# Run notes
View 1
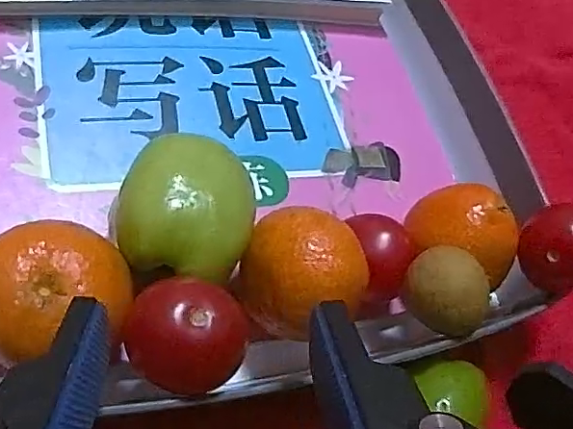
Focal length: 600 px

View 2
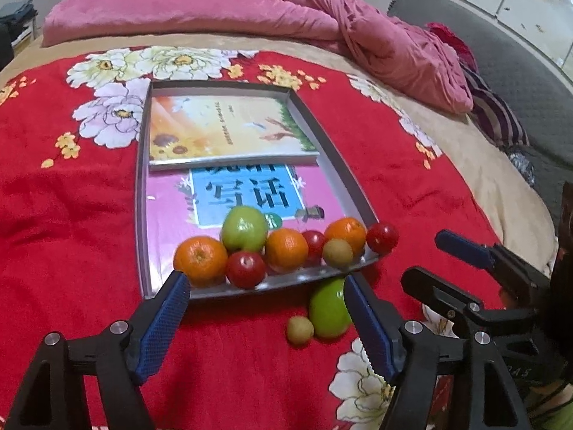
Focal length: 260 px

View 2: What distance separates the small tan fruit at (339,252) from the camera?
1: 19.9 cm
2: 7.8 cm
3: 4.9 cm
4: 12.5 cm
1

